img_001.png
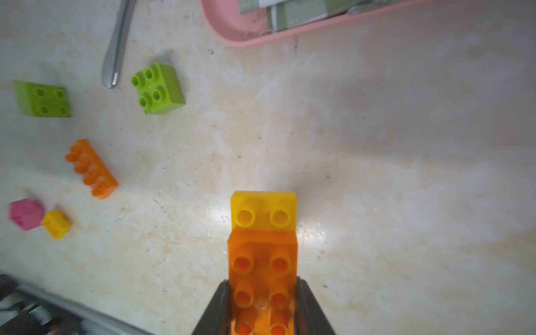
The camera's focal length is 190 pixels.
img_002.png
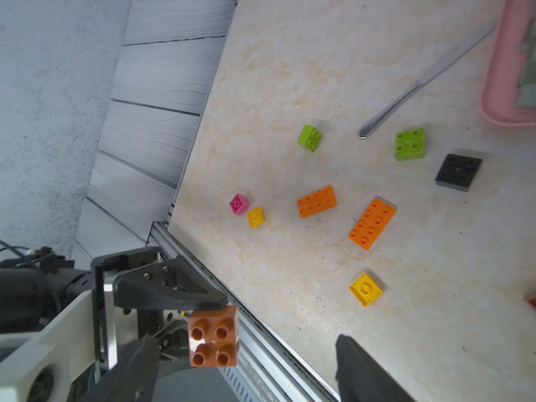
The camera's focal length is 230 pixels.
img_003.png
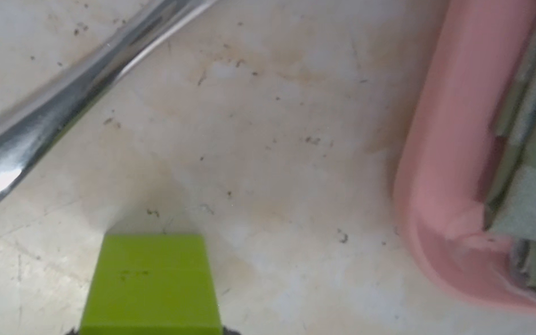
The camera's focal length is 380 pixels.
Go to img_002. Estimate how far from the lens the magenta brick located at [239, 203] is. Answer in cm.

Approximately 48.2 cm.

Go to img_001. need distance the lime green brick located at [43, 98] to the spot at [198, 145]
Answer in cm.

Approximately 17.7 cm.

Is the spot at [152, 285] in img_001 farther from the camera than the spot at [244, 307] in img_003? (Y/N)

Y.

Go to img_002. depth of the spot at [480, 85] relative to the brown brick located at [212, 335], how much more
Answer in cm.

Approximately 15.8 cm.

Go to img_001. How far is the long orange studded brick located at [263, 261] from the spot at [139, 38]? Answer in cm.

Approximately 21.3 cm.

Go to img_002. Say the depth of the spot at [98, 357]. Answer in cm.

Approximately 15.5 cm.

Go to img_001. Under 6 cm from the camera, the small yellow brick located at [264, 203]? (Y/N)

N.

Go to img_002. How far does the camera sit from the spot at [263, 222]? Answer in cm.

Approximately 45.9 cm.

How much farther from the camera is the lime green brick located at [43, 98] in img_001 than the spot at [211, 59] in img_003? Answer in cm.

10.6 cm.

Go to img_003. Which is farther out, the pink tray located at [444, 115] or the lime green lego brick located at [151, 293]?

The pink tray.

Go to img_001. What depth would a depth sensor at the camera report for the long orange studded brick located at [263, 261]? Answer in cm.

Approximately 8.1 cm.

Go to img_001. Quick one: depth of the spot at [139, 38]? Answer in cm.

Approximately 17.4 cm.

